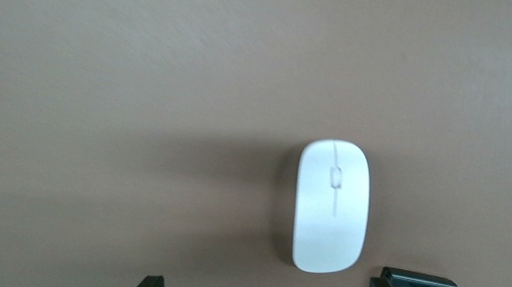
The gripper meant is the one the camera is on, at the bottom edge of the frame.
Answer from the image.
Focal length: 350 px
- what's the forward distance to the mouse at (x=330, y=206) from the fingertips along the tool axis
In cm, please.
- 10.7 centimeters.
- Is the gripper currently to the right of the mouse at (x=330, y=206), so that it must move left? Write 1 for yes and 0 for no.
- 0
- Please tell me if, in the camera image, the end effector must shift up or down to be aimed at the mouse at (x=330, y=206).
- Up.
